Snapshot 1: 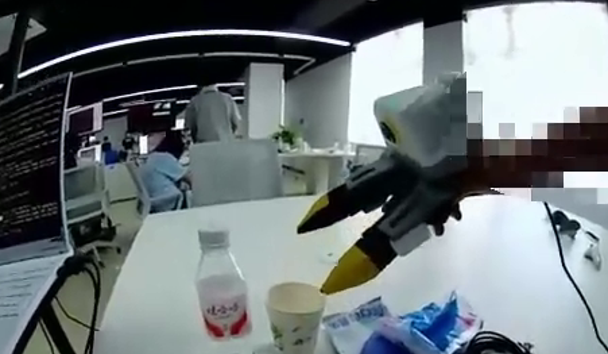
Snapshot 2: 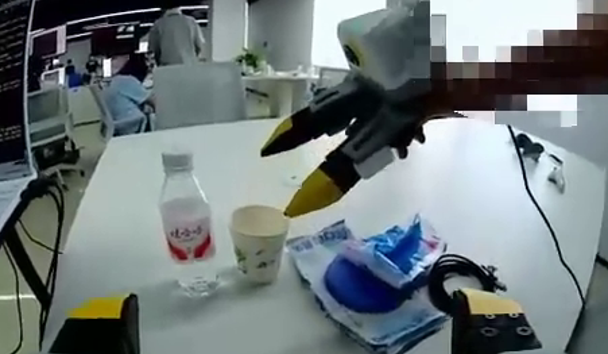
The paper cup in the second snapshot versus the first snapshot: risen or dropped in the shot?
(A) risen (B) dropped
(A)
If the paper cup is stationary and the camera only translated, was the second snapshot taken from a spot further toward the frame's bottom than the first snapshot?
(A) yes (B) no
(A)
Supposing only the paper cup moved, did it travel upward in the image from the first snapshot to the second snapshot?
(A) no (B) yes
(B)
